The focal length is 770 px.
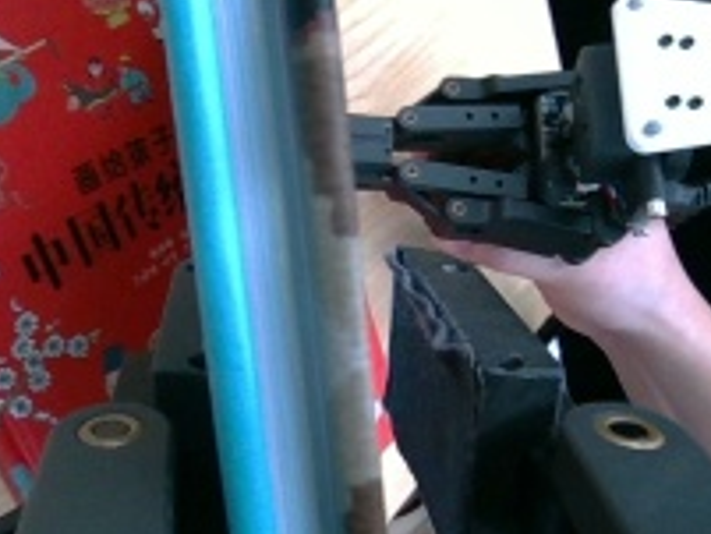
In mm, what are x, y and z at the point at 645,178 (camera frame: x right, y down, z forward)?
(94, -29, 270)

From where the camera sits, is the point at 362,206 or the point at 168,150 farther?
the point at 362,206

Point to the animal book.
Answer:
[263,231]

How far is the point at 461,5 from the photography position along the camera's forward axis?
0.434 m

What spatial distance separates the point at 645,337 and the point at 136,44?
258mm

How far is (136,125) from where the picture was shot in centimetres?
24.8

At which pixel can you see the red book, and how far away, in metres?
(8, 213), 0.211 metres

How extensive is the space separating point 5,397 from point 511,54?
0.370 meters

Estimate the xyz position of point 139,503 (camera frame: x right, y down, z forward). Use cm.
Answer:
(-1.8, 2.0, 6.1)

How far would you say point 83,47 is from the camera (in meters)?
0.232

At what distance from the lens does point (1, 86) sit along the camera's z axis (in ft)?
0.690

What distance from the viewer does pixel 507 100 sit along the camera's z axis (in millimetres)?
317

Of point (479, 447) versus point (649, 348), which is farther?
point (649, 348)

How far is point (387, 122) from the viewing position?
0.301 m

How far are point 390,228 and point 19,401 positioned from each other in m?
0.206

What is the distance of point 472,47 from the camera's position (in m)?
0.443

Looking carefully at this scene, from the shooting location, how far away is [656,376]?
1.255ft

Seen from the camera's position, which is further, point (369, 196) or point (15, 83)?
point (369, 196)

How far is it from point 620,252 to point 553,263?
2.9cm
